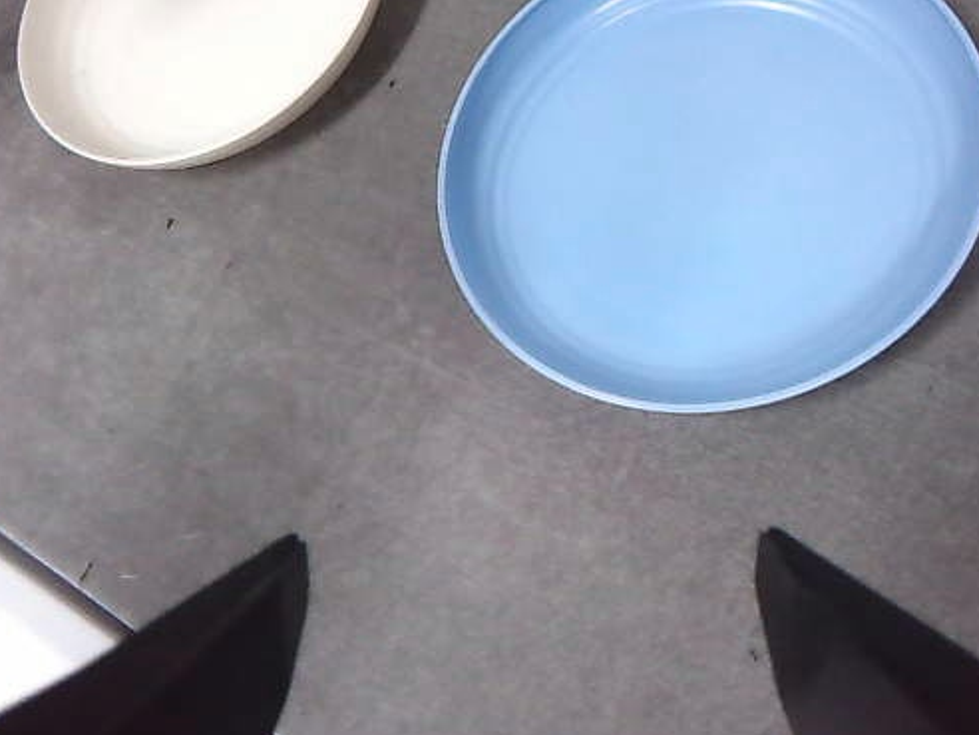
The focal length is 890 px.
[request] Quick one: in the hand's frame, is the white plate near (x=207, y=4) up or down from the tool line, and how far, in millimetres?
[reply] The up/down offset of the white plate near (x=207, y=4) from the tool axis, in the gripper frame, is 68 millimetres up.
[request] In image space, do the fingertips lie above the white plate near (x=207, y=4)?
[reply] No.
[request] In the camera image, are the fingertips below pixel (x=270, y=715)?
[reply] No.
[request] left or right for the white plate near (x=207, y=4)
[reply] Left for the white plate near (x=207, y=4).
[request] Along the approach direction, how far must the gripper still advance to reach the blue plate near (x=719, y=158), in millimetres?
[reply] Looks like 247 millimetres.
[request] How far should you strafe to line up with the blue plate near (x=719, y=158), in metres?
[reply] For the blue plate near (x=719, y=158): 0.073 metres to the right.
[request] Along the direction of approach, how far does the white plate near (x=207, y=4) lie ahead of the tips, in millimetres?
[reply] The white plate near (x=207, y=4): 369 millimetres.
